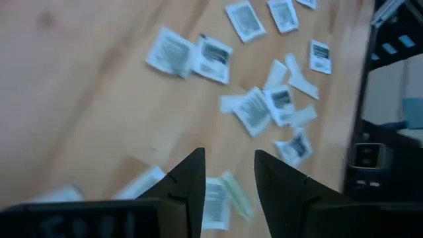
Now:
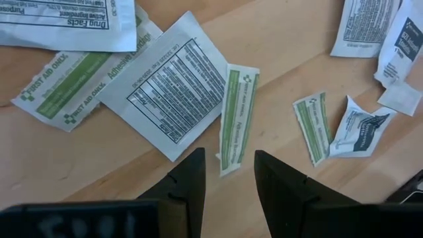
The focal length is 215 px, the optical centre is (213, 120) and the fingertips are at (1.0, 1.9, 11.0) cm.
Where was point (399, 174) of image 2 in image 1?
[341, 139]
